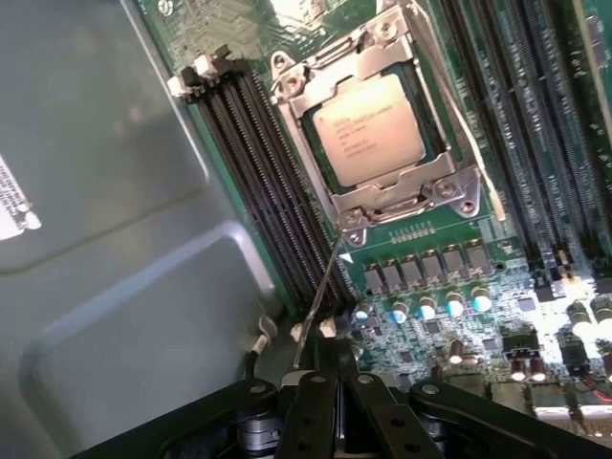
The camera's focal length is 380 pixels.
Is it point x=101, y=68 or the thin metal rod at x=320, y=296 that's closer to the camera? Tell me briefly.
Going with point x=101, y=68.
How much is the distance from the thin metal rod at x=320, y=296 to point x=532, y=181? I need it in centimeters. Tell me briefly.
approx 11.9 centimeters
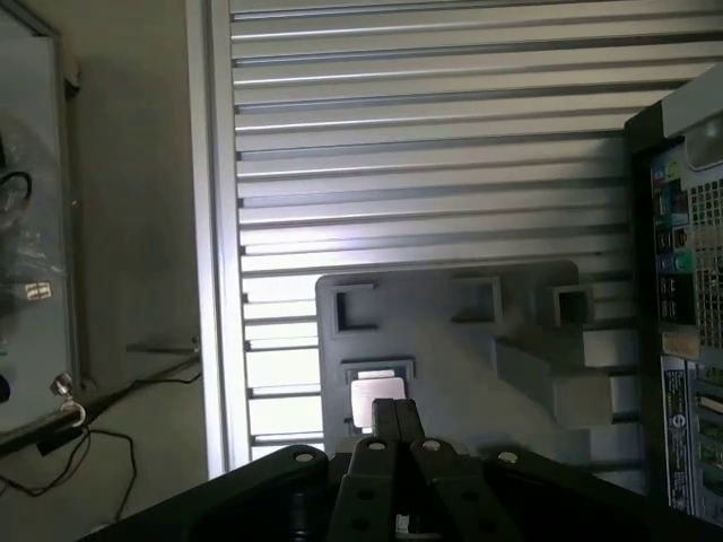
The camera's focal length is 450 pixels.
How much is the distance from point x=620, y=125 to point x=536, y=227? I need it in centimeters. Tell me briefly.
approx 11.0 centimeters
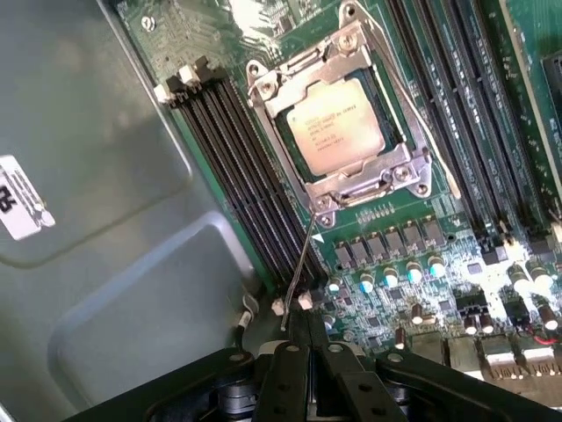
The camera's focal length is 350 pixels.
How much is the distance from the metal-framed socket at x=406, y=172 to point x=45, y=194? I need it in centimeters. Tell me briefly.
approx 16.5 centimeters
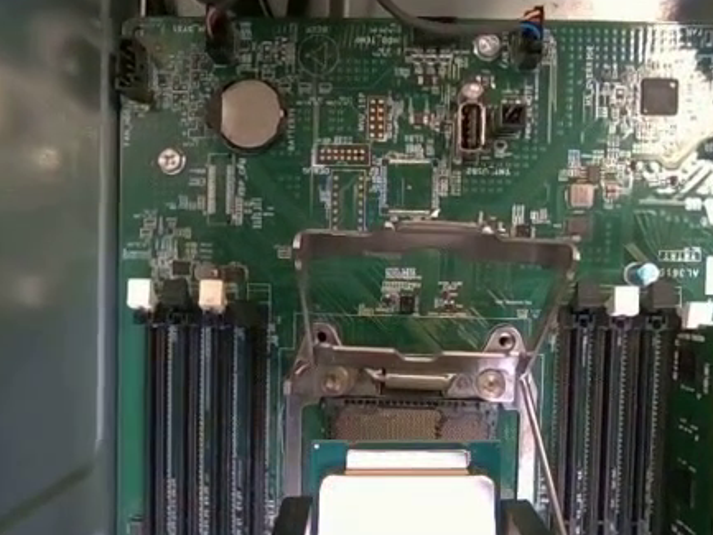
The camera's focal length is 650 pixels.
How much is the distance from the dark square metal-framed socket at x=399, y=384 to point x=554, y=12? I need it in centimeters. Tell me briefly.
approx 12.9 centimeters
